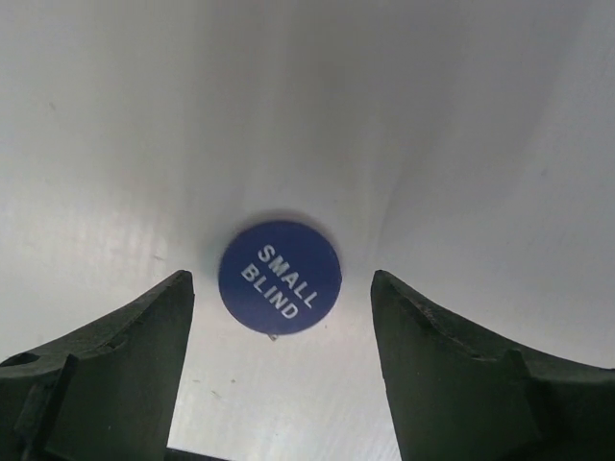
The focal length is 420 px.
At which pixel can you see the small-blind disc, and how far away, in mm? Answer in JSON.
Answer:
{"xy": [280, 268], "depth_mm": 157}

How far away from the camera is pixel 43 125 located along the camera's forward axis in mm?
138

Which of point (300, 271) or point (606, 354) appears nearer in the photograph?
point (300, 271)

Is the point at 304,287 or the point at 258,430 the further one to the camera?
the point at 258,430

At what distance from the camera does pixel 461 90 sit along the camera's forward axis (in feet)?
0.481

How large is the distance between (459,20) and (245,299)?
12.3 cm

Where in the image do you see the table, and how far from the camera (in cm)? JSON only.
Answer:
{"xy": [20, 144], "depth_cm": 13.9}

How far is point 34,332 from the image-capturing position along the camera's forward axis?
0.162m

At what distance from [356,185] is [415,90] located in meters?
0.039

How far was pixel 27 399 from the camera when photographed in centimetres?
5.0

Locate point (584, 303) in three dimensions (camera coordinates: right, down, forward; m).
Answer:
(0.117, 0.031, 0.179)

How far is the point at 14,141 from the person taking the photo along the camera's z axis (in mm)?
139

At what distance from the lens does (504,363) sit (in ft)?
0.234

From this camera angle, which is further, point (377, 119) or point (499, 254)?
point (499, 254)

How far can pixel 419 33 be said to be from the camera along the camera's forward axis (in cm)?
13.9

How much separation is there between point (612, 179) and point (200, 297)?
0.165 m

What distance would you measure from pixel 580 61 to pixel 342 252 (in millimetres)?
106

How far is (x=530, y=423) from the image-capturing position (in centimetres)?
5.6

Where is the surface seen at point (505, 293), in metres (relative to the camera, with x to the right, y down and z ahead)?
(0.081, 0.026, 0.174)
